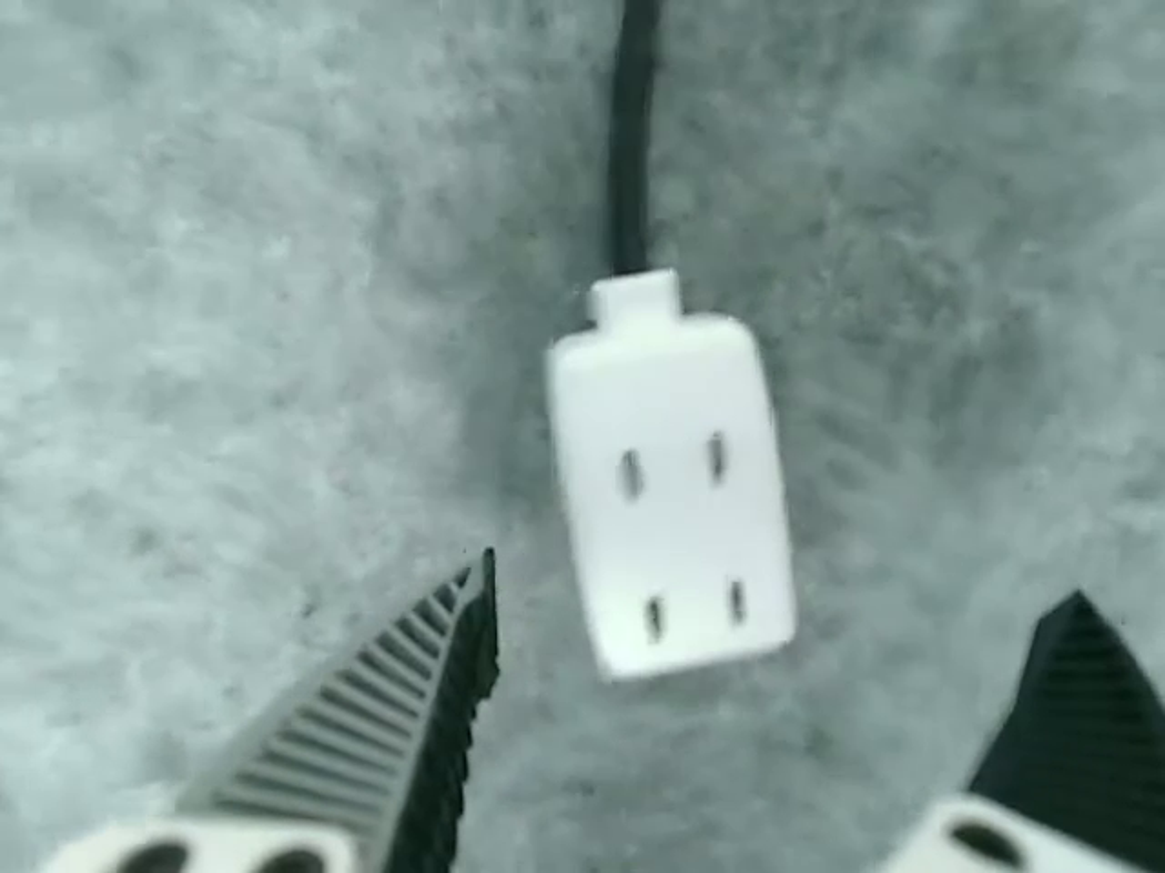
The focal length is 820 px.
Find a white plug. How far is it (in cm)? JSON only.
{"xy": [661, 410], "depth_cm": 10.8}
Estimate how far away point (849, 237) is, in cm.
12.0
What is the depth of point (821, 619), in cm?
14.4
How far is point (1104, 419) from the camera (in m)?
0.133
